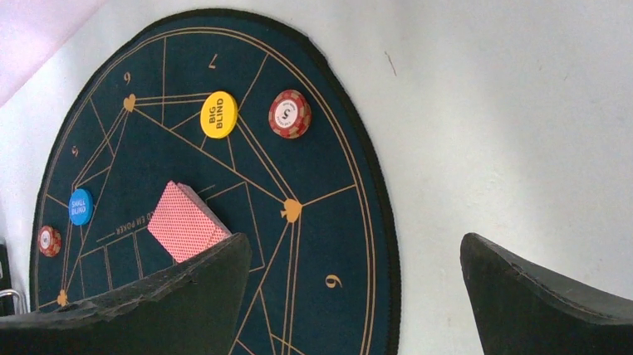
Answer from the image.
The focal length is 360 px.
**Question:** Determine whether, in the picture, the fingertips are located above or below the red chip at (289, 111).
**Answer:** below

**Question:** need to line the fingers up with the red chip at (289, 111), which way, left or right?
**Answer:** left

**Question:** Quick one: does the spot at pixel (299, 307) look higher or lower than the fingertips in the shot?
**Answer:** lower

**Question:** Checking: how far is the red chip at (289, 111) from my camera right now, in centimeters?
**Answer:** approximately 32.8 cm

